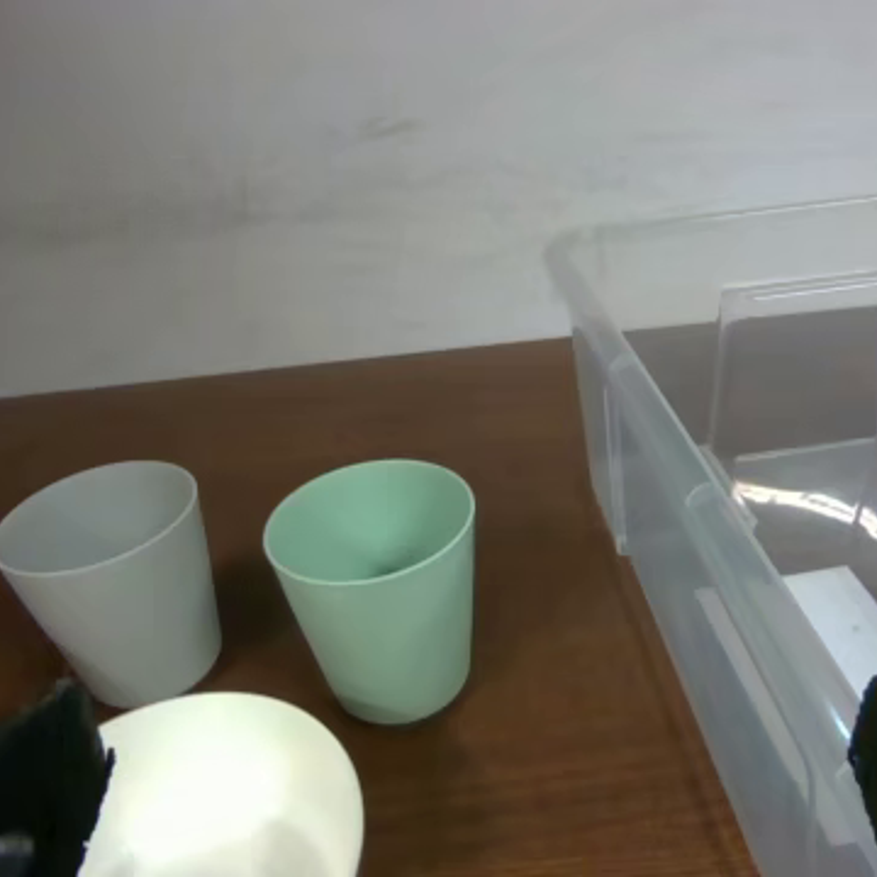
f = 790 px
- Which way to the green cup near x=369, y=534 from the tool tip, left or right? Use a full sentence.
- Relative to the end effector, the green cup near x=369, y=534 falls on the left.
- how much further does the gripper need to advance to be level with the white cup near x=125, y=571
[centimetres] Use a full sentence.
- Counting only the direction the gripper points, the white cup near x=125, y=571 is ahead of the jaw tips by 16.6 centimetres.
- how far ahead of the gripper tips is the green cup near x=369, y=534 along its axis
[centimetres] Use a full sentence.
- The forward distance from the fingertips along the tool axis to the green cup near x=369, y=534 is 21.3 centimetres.
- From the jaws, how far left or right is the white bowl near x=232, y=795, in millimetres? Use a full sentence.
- Measured sideways from the fingers, the position of the white bowl near x=232, y=795 is 87 millimetres to the left.
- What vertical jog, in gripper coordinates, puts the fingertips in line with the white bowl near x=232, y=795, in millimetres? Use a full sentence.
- For the arm to point straight at the white bowl near x=232, y=795, its up/down shift in the gripper frame is 156 millimetres down.
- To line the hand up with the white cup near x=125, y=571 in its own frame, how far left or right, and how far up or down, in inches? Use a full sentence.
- The sideways and vertical offset from the gripper's axis to the white cup near x=125, y=571 is 5.2 inches to the left and 3.8 inches down.
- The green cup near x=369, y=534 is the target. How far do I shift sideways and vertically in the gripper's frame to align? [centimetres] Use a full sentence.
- The alignment correction needed for the green cup near x=369, y=534 in the gripper's own frame is 5.0 centimetres to the left and 11.1 centimetres down.
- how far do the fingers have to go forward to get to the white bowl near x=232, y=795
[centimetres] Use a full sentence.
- Ignoring sideways offset, the white bowl near x=232, y=795 is ahead of the fingertips along the gripper's axis by 11.8 centimetres.
